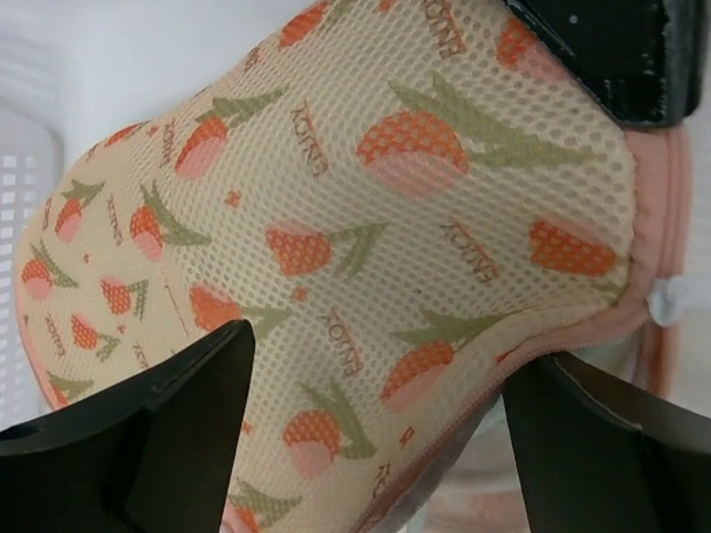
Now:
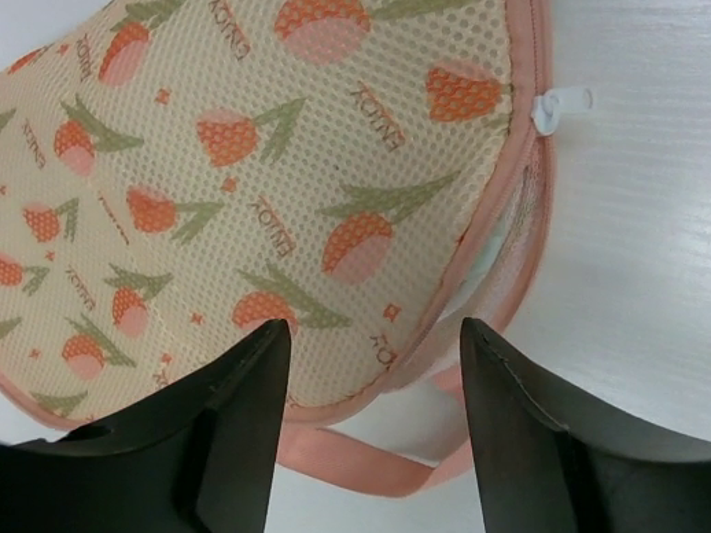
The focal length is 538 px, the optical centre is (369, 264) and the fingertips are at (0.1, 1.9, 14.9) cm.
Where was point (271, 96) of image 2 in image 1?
[348, 217]
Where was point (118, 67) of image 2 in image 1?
[194, 161]
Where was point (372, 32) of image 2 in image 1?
[470, 175]
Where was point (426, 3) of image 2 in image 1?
[537, 154]
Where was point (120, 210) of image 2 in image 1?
[182, 304]
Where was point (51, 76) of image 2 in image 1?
[137, 156]
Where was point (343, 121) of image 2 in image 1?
[430, 249]
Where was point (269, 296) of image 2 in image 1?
[325, 416]
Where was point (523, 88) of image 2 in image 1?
[644, 264]
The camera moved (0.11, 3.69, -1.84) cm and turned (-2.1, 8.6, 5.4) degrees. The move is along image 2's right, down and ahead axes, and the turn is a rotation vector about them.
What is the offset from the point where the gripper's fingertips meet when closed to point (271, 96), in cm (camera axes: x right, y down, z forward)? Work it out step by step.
Same point in image 1: (348, 217)
Lens distortion: small
With the camera's turn undone = (348, 217) rotated by (2.1, -8.6, -5.4) degrees = (260, 202)
Shift in y = 202 - 96 = 106 px
Pixels from centre = 202 - 264 = -62 px
Depth = (focal length × move down - pixels from centre × move ahead) / shift = (538 × 3.69 - (-62) × (-1.84)) / 106 = (1985.22 - 114.08) / 106 = 1871.14 / 106 = 17.7 cm
Right of the camera = (x - centre x) × depth / focal length = (271 - 369) × 17.7 / 538 = -3.2 cm
Down from the camera = (y - centre y) × depth / focal length = (96 - 264) × 17.7 / 538 = -5.5 cm
From the fingertips = (right, down, depth) - fingertips = (-3.2, -5.5, 17.7) - (0.1, 1.9, 14.9) = (-3.3, -7.4, 2.8) cm
Would closing now pinch that exact spot? no
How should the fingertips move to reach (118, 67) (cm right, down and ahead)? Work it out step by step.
Same point in image 1: (194, 161)
Lens distortion: small
With the camera's turn undone = (194, 161) rotated by (2.1, -8.6, -5.4) degrees = (87, 155)
Shift in y = 155 - 67 = 88 px
Pixels from centre = 155 - 264 = -109 px
Depth = (focal length × move down - pixels from centre × move ahead) / shift = (538 × 3.69 - (-109) × (-1.84)) / 88 = (1985.22 - 200.56) / 88 = 1784.66 / 88 = 20.3 cm
Right of the camera = (x - centre x) × depth / focal length = (118 - 369) × 20.3 / 538 = -9.5 cm
Down from the camera = (y - centre y) × depth / focal length = (67 - 264) × 20.3 / 538 = -7.4 cm
From the fingertips = (right, down, depth) - fingertips = (-9.5, -7.4, 20.3) - (0.1, 1.9, 14.9) = (-9.6, -9.3, 5.4) cm
Would closing now pinch that exact spot? no
